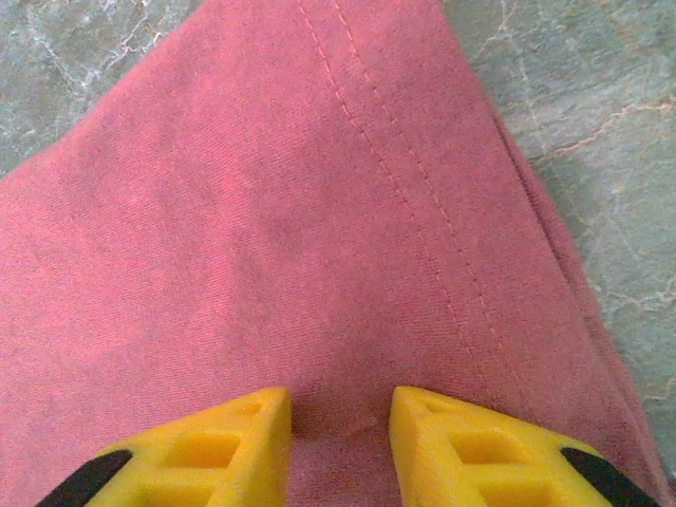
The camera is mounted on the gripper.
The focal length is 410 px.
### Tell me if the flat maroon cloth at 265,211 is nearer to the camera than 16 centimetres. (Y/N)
Y.

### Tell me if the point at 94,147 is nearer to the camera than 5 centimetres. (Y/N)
N.

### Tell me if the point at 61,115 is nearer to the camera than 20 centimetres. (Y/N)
Y.

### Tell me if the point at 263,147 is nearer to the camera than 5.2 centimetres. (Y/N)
N.

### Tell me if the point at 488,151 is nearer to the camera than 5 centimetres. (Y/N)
N.

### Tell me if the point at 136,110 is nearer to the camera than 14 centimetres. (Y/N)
Y.

